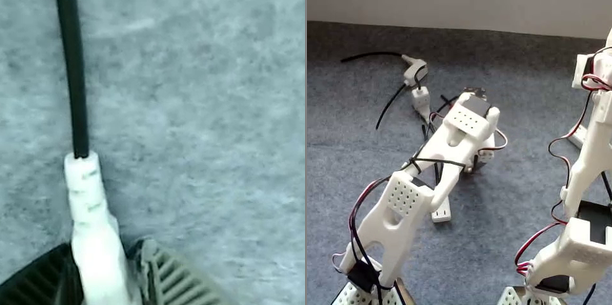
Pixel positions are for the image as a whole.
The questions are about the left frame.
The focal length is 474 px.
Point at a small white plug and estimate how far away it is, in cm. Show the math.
Location: (99, 286)
Edge pixels: (76, 263), (125, 256)
Apparent size = √((125 − 76)² + (263 − 256)²) = 49 px
Physical size ≈ 1.3 cm
Distance from the camera = focal length × physical size ÷ apparent size = 474 × 1.3 ÷ 49 = 12.6 cm
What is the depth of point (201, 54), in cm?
11.1
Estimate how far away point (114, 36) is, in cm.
11.1
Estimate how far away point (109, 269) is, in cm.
12.2
